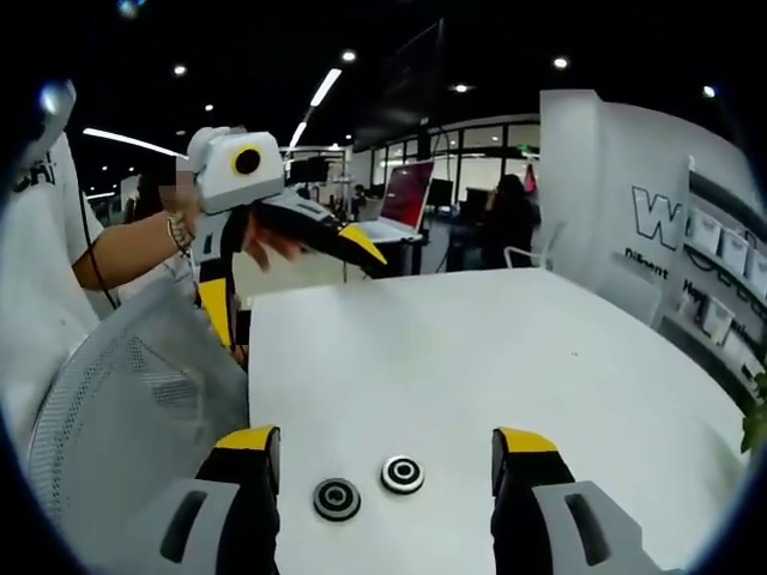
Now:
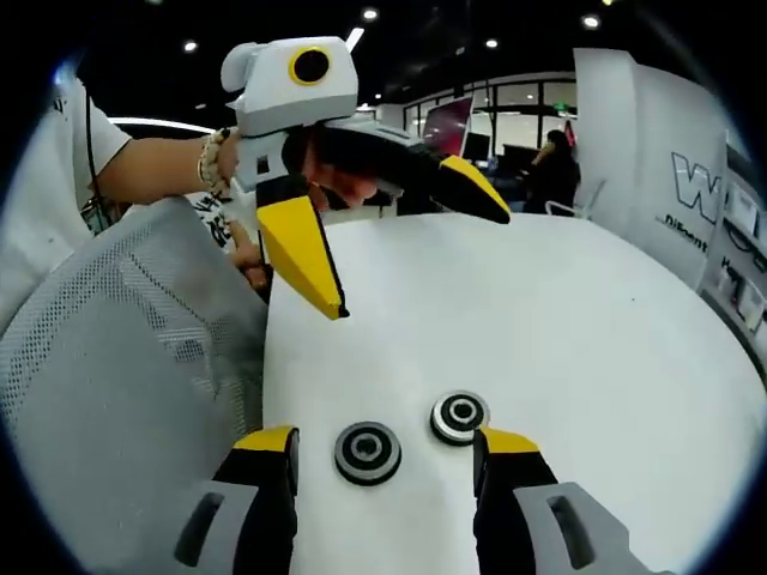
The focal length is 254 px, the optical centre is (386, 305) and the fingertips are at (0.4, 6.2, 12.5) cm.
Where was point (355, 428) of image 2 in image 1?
[326, 482]
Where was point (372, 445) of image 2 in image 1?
[339, 494]
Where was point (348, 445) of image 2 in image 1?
[322, 494]
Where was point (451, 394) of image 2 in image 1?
[395, 458]
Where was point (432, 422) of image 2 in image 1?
[382, 478]
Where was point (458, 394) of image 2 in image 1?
[400, 458]
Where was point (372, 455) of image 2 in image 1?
[339, 501]
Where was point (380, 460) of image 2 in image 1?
[345, 504]
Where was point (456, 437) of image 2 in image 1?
[400, 489]
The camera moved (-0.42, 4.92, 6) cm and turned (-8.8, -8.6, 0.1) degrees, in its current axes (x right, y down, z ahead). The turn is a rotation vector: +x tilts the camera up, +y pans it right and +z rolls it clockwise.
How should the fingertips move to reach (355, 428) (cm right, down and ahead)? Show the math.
Match in image 1: (326, 482)
Lens distortion: too large to triangulate
Estimated depth ≈ 15.2 cm
Right of the camera ≈ -2.0 cm
Down from the camera ≈ 8.1 cm
Offset = (right, down, depth) - fingertips = (-2.0, 8.1, 15.2) - (0.4, 6.2, 12.5) = (-2.4, 1.9, 2.7) cm
Between the fingers? no
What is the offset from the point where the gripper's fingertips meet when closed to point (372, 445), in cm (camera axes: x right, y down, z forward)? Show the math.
Match in image 1: (339, 494)
Lens distortion: too large to triangulate
Estimated depth ≈ 14.3 cm
Right of the camera ≈ -0.9 cm
Down from the camera ≈ 8.8 cm
Offset = (right, down, depth) - fingertips = (-0.9, 8.8, 14.3) - (0.4, 6.2, 12.5) = (-1.3, 2.6, 1.8) cm
Between the fingers? no
